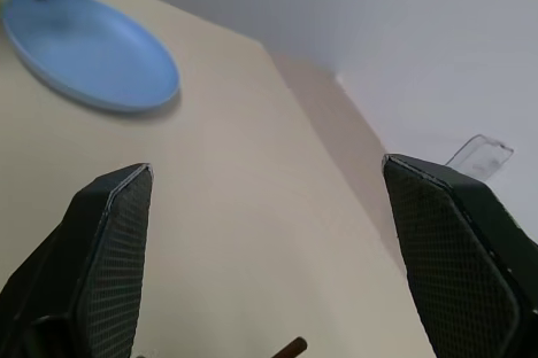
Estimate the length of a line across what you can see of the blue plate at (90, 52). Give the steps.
Real size ≈ 18.5 cm
Opposite edges: (4, 9), (173, 94)
Size in the image = √((173 - 4)² + (94 - 9)²) = 189 px
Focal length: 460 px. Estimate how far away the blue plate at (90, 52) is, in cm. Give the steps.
Distance = focal length · real size / size in the image = 460 · 18.5 / 189 = 45.0 cm
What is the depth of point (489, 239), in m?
0.07
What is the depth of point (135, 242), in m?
0.09
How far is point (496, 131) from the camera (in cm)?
66.4
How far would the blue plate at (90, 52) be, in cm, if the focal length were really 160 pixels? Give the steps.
Distance = focal length · real size / size in the image = 160 · 18.5 / 189 = 15.7 cm
